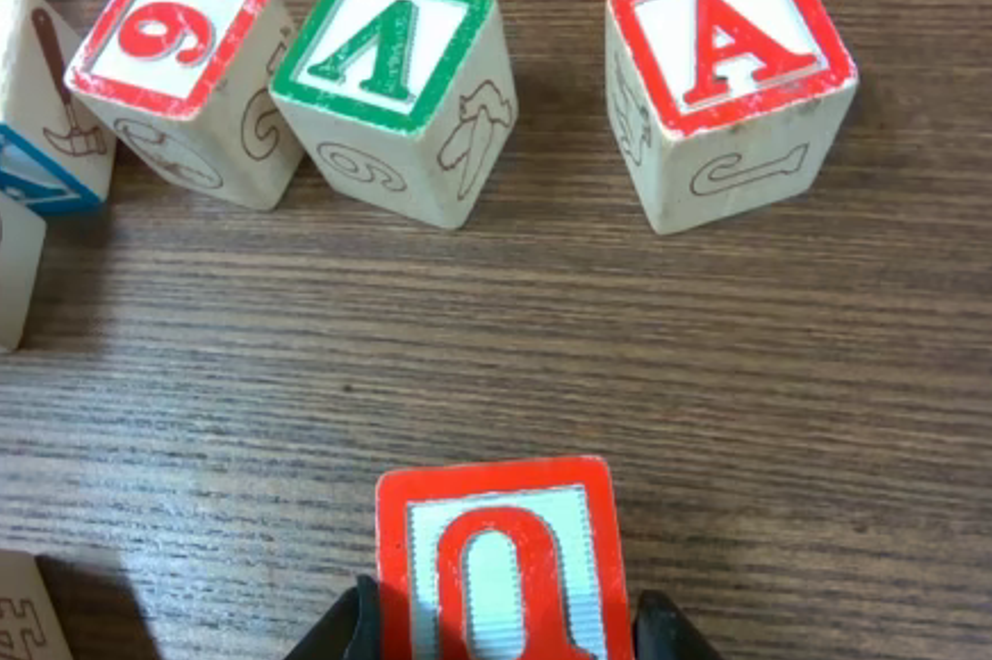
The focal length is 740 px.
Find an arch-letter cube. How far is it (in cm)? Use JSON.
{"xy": [392, 83], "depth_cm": 11.8}
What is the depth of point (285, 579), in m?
0.126
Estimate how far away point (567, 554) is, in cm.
9.0
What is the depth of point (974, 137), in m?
0.137
